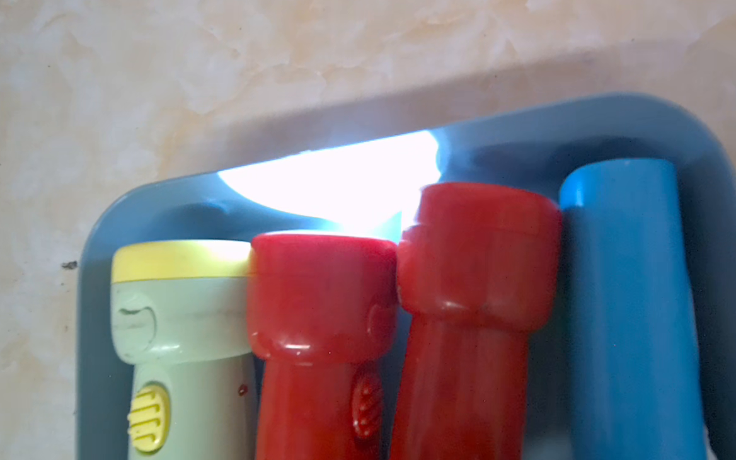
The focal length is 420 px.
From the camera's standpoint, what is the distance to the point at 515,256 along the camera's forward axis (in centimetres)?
10.1

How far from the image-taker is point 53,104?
234 mm

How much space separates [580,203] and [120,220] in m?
0.140

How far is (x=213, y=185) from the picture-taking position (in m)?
0.146

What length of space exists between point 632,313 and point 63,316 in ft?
0.745

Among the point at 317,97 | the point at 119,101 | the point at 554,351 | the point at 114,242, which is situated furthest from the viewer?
the point at 119,101

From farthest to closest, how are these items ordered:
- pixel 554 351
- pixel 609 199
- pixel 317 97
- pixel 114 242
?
pixel 317 97
pixel 114 242
pixel 554 351
pixel 609 199

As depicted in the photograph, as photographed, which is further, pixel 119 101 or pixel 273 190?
pixel 119 101

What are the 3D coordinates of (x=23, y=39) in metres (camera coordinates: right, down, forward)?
(-0.168, -0.088, 0.249)

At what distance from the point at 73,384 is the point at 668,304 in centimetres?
22.8

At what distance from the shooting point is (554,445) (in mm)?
125

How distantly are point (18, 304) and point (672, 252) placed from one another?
263 millimetres

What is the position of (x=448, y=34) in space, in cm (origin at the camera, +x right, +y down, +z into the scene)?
(3.2, -7.1, 16.6)

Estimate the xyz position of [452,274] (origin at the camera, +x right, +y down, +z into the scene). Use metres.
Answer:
(0.022, 0.010, 0.104)

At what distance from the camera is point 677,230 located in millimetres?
95

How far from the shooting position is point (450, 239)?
105 mm

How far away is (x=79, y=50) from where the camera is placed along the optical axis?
23.4 cm

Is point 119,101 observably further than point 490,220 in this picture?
Yes

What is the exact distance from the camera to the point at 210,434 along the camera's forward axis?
13.0cm

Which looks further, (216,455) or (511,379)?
(216,455)

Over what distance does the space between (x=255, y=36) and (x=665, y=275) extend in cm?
18.2

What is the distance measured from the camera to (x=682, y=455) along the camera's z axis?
0.082 m
